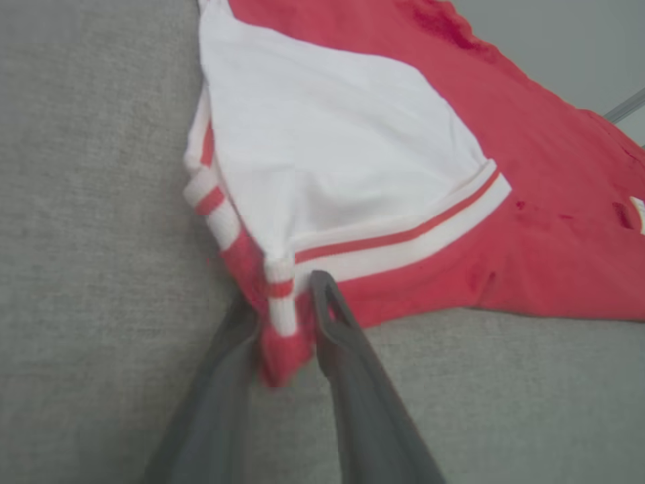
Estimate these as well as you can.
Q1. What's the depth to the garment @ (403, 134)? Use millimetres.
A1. 137 mm

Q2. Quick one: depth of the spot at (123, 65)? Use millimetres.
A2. 100 mm

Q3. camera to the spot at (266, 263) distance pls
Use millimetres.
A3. 81 mm

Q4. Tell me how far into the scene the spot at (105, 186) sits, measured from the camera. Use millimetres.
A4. 82 mm

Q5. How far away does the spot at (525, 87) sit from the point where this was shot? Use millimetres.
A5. 298 mm

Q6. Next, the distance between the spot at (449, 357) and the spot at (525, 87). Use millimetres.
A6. 278 mm

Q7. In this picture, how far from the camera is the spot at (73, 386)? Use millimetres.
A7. 63 mm

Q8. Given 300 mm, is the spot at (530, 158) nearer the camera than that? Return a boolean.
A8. true

